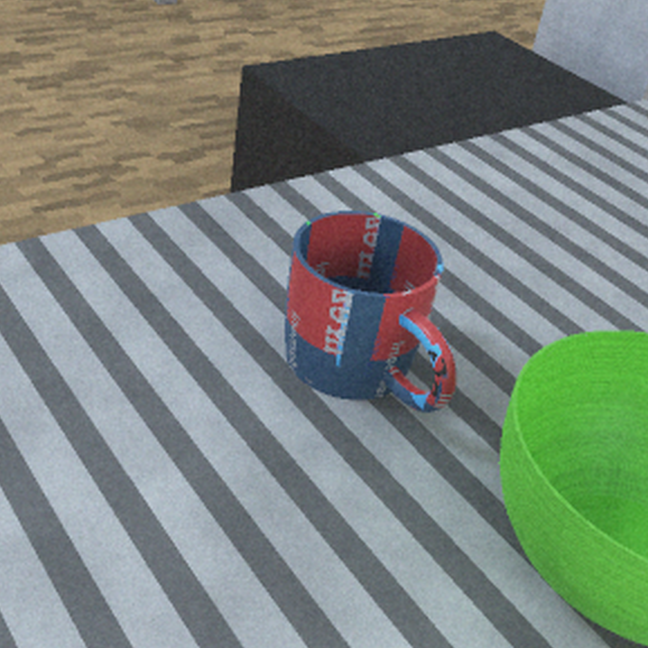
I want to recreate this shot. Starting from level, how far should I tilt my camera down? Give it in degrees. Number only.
38
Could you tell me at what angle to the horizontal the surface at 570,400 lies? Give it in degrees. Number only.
72
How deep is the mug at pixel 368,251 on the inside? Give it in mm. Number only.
66
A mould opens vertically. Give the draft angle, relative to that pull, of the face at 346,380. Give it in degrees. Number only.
7
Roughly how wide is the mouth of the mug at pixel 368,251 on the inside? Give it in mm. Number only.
68
